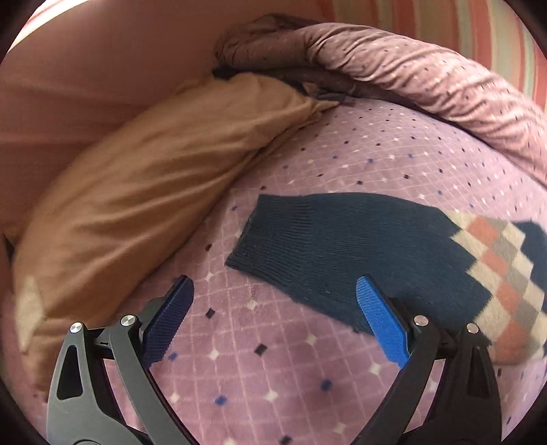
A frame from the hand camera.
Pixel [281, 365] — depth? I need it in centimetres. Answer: Approx. 11.9 cm
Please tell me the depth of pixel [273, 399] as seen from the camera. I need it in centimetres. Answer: Approx. 10.2 cm
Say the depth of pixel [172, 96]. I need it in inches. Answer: Approx. 16.5 in
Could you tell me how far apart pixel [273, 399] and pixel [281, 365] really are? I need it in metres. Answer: Approx. 0.026 m
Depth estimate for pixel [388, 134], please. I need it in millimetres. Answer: Approx. 293 mm
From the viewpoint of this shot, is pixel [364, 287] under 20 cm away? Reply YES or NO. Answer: YES
